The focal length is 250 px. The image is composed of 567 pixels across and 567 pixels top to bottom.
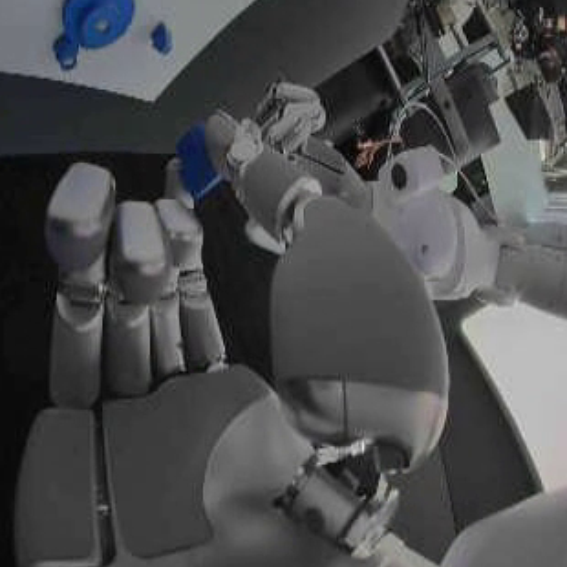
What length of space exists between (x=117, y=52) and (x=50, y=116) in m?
0.110

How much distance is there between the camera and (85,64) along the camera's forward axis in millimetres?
140

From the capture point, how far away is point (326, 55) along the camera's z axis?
44.7cm

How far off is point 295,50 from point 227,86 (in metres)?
0.138

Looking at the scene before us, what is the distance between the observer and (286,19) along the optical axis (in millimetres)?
267

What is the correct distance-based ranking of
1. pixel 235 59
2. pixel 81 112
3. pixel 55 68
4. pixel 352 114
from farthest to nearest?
pixel 352 114 → pixel 235 59 → pixel 81 112 → pixel 55 68

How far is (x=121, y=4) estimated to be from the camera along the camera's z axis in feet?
0.341

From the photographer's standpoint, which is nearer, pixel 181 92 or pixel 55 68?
pixel 55 68

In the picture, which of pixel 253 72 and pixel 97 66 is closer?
pixel 97 66

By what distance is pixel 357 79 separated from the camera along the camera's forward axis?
1.152 metres

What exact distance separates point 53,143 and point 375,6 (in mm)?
575

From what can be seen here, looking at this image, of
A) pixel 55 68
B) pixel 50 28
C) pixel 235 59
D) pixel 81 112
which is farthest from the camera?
pixel 235 59

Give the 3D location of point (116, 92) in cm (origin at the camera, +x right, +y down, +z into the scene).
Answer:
(-19.5, -18.0, 20.7)

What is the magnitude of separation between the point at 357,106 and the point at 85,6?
1.431 meters

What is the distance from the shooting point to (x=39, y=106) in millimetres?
140

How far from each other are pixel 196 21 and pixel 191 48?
0.133 feet

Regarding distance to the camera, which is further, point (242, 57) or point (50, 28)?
point (242, 57)

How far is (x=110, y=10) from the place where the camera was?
99mm

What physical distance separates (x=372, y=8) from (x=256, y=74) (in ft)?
0.816

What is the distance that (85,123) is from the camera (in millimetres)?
220

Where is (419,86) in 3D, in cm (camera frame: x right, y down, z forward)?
(73.7, -73.5, 100.4)

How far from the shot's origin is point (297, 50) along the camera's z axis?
1.203 ft

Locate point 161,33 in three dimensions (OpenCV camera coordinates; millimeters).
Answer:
(-107, -187, 160)
